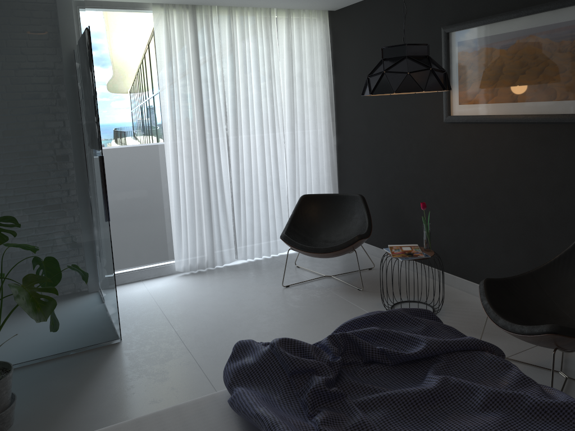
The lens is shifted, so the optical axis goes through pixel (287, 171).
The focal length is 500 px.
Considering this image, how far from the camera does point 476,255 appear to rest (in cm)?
377

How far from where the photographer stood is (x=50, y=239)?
313 cm

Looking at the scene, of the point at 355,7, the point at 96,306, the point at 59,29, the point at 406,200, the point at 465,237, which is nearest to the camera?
the point at 59,29

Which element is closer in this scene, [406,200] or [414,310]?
[414,310]

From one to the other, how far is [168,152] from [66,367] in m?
2.06

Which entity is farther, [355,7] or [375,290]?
[355,7]

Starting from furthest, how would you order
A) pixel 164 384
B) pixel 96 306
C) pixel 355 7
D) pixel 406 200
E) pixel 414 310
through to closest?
pixel 355 7
pixel 406 200
pixel 96 306
pixel 164 384
pixel 414 310

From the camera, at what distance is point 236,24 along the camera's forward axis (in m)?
4.72

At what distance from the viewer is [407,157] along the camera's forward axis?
4.35m

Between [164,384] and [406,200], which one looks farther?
[406,200]

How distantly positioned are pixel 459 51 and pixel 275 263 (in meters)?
2.57

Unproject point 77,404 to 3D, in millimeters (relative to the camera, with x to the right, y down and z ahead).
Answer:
(-1131, 1254, 2667)

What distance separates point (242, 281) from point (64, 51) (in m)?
2.41

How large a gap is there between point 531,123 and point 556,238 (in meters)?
0.75

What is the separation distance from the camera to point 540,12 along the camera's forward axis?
3060 millimetres

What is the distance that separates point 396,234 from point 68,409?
302 cm

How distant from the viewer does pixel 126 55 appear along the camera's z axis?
4.43 metres

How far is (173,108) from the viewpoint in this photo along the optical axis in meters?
4.48

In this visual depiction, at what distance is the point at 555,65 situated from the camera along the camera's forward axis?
9.96 ft

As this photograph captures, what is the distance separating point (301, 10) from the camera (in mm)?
5048

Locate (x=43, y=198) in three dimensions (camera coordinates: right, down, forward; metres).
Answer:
(-1.52, 0.17, 3.09)

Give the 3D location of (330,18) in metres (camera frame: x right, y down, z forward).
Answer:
(0.45, -1.60, 5.21)

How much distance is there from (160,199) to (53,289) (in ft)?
7.95
